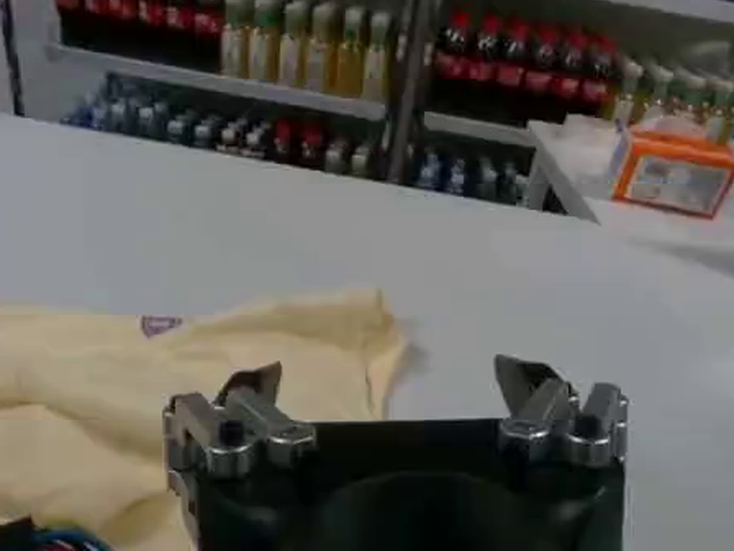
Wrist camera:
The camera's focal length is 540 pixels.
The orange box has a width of 102 mm.
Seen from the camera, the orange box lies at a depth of 742 mm.
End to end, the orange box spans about 156 mm.
